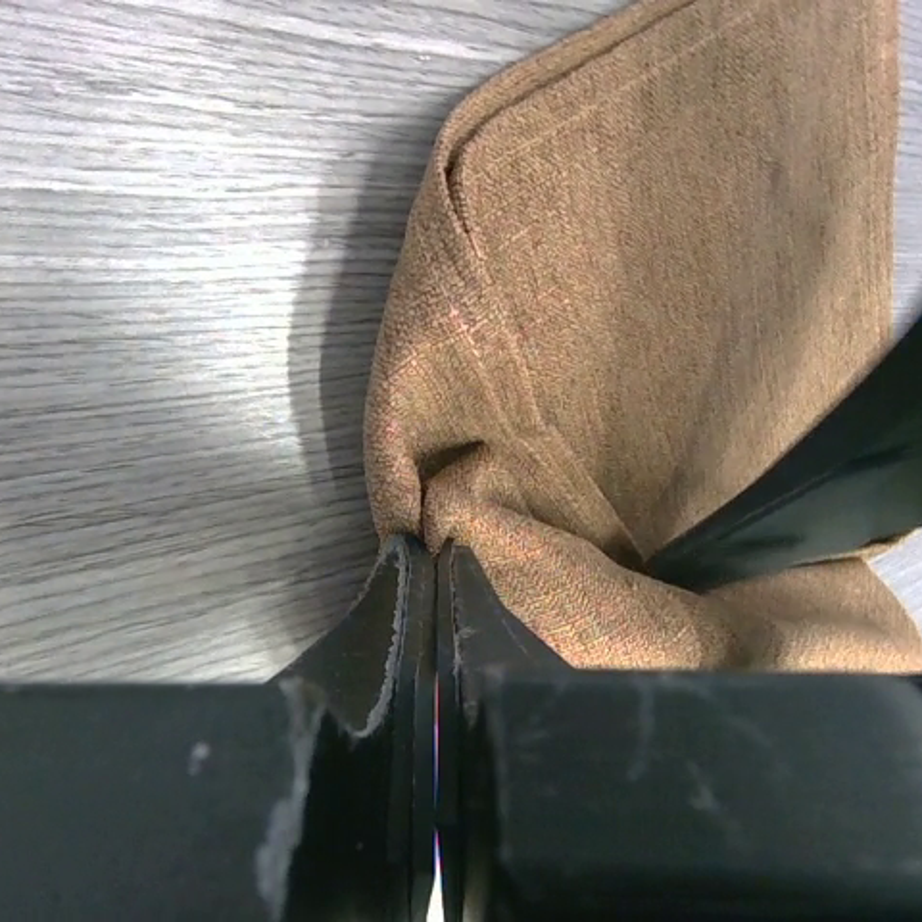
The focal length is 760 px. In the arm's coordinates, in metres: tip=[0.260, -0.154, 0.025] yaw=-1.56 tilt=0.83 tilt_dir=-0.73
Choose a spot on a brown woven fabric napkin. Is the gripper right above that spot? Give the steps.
Brown woven fabric napkin: pixel (642, 287)
Spot straight below the gripper: (390, 534)
Error right in the image ≈ 0.074 m
Error up in the image ≈ 0.048 m
Image right, in the arm's axes = (cos(yaw), sin(yaw)) = (cos(-1.56), sin(-1.56)) = (0.011, -1.000)
Image up, in the arm's axes = (-sin(yaw), cos(yaw)) = (1.000, 0.011)
Move = error right · image right + error up · image up = 0.074 · (0.011, -1.000) + 0.048 · (1.000, 0.011) = (0.049, -0.073) m
Target = tip + move = (0.260, -0.154) + (0.049, -0.073) = (0.309, -0.227) m
Length of the move = √(0.049² + (-0.073)²) = 0.088 m
Lined up (within 0.02 m)? 0.088 ≥ 0.02, so no
